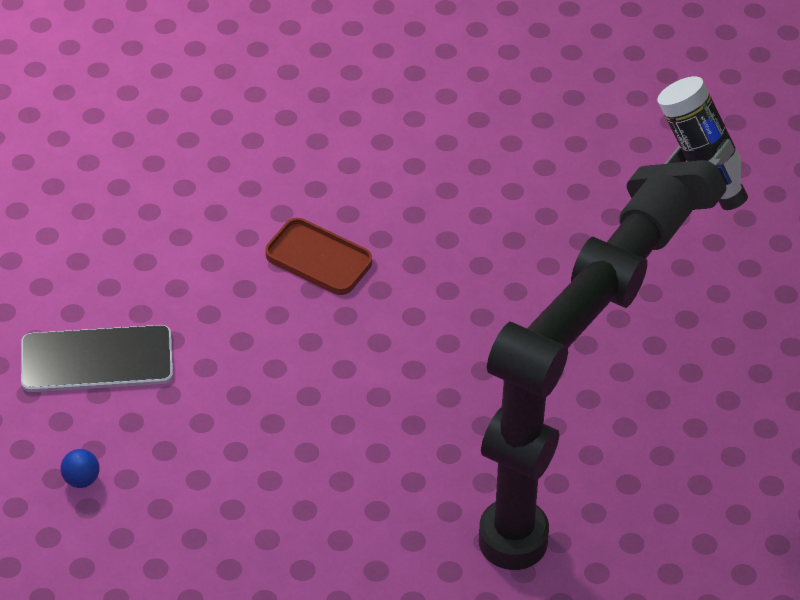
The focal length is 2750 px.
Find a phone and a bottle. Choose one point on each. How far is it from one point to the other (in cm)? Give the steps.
Phone: at (96, 358), depth ≈ 291.8 cm
Bottle: at (701, 131), depth ≈ 280.6 cm
Offset in the image plane ≈ 67.1 cm
Depth offset = 291.8 - 280.6 = 11.2 cm
Distance = √(offset in the image plane² + depth offset²) = √(67.1² + 11.2²) = 68.0 cm
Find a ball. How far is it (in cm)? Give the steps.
Pixel: (80, 468)
Opposite edges: (60, 468), (99, 468)
Span in pixels = 99 - 60 = 39 px
Physical span ≈ 3.9 cm
Distance = focal length · physical span / span in pixels = 2750 · 3.9 / 39 = 275.0 cm
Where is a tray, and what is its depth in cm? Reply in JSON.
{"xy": [319, 256], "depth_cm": 302.0}
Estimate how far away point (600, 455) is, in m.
2.85
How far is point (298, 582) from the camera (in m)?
2.75
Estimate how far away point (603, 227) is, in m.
3.06
